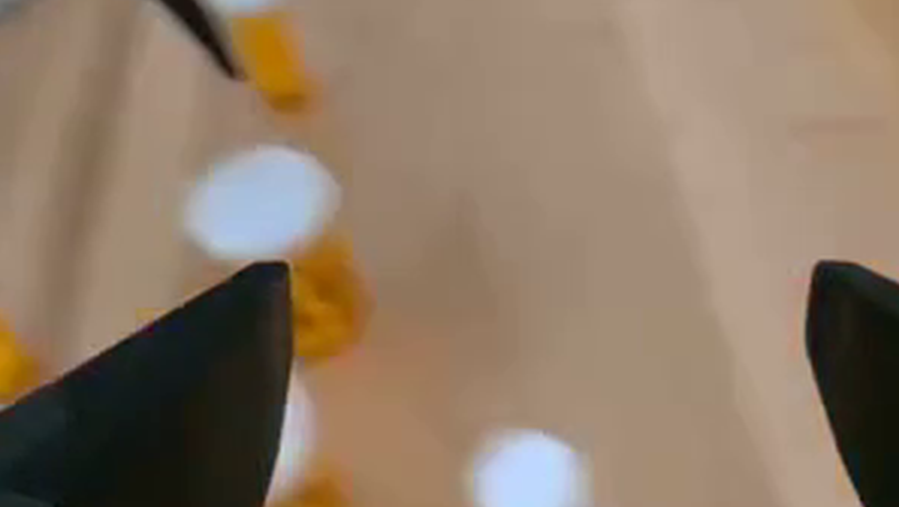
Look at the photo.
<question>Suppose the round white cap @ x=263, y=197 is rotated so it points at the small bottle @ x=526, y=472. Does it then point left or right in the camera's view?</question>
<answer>right</answer>
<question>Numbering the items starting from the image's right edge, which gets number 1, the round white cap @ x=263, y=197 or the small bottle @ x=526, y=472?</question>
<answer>the small bottle</answer>
